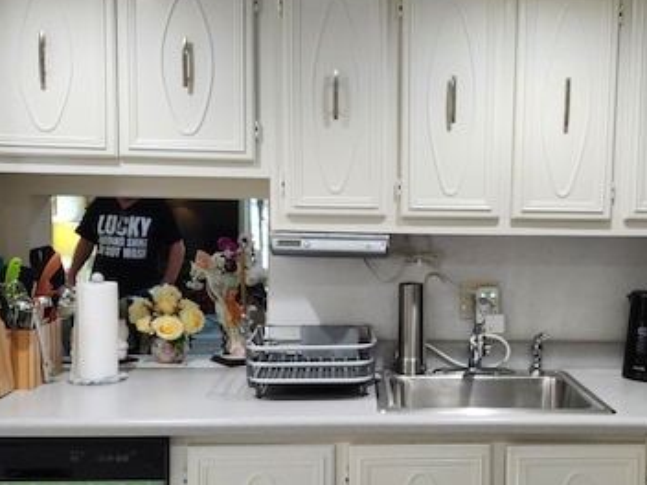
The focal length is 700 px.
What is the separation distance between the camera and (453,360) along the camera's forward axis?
8.10 ft

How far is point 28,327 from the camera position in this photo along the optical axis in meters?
2.27

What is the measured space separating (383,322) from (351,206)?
510 mm

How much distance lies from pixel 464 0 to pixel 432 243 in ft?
2.71

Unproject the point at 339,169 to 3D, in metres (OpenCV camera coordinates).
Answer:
(0.05, -0.23, 2.24)

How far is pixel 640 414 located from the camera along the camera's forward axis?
74.8 inches

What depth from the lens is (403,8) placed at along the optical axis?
7.19 feet

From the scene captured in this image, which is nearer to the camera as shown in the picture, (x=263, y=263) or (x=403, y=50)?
(x=403, y=50)

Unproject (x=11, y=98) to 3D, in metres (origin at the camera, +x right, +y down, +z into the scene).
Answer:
(-0.93, -0.43, 2.30)

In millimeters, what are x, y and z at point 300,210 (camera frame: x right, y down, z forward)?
(-66, -100, 2246)

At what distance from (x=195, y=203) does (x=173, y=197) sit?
8 centimetres

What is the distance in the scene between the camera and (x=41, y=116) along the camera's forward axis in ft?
7.53

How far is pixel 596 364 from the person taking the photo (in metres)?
2.44

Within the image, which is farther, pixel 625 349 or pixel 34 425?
pixel 625 349

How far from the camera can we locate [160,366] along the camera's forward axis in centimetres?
253

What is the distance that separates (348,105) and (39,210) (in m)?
1.19

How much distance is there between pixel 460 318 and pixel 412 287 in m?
0.25

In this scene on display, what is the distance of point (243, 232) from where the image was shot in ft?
8.62

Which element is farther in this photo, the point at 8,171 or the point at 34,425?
the point at 8,171

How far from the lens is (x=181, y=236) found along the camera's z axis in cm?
265

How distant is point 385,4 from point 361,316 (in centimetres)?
106
